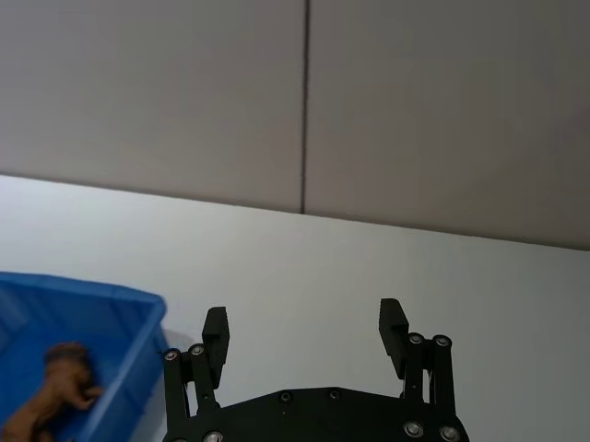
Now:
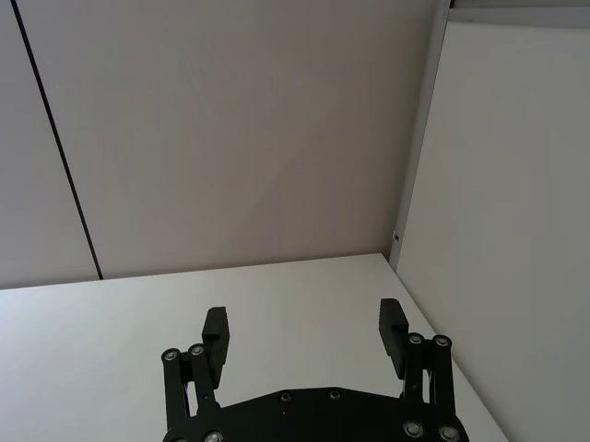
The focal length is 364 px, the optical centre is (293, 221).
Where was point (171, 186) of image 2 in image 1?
[403, 132]
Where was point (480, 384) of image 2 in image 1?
out of view
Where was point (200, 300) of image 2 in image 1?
[402, 259]
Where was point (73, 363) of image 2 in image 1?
[282, 289]
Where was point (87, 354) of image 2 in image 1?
[294, 285]
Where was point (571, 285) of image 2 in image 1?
out of view
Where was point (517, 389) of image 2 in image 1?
out of view
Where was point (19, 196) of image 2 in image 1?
[256, 119]
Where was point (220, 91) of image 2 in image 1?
[505, 25]
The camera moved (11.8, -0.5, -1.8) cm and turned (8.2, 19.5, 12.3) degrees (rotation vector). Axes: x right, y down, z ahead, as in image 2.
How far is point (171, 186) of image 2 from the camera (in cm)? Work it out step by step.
Same point in image 1: (403, 132)
Lens distortion: small
Without the rotation = (403, 132) rotated by (-8.2, -19.5, -12.3) degrees = (261, 181)
Disparity in x = 261 - 171 = 90 px
Pixels from centre = 261 - 293 = -32 px
Depth = (focal length * move right - pixels from centre * move ahead) / disparity = (364 * 11.8 - (-32) * (-1.8)) / 90 = (4295.2 - 57.6) / 90 = 4237.6 / 90 = 47.1 cm
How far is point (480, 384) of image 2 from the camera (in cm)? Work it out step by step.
Same point in image 1: out of view, so can't triangulate
Estimated depth: about 37.8 cm
